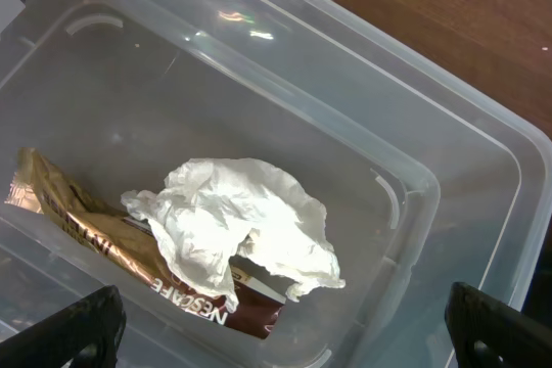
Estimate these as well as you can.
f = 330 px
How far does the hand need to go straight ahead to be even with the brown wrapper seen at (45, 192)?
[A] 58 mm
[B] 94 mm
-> [B] 94 mm
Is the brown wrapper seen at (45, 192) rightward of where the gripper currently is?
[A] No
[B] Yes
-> [A] No
